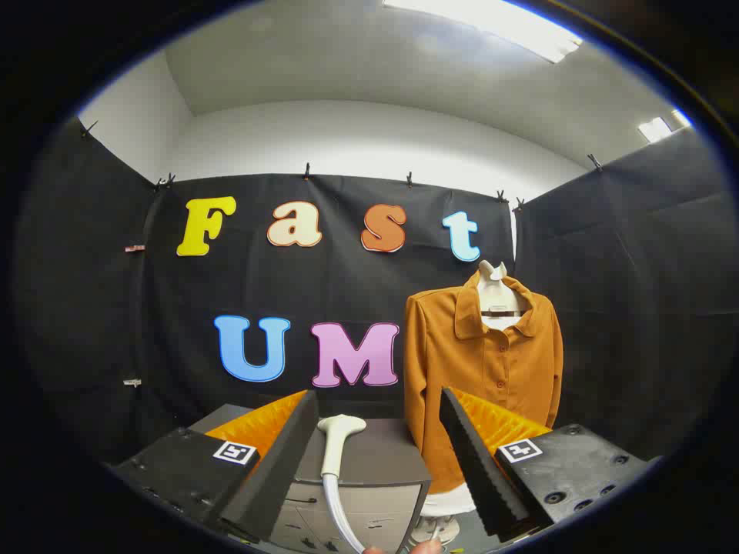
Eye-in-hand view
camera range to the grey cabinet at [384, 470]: 33.7 cm
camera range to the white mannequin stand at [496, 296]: 51.5 cm
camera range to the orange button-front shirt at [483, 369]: 45.2 cm
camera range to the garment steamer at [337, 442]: 41.5 cm
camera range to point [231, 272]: 91.9 cm
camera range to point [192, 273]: 87.5 cm
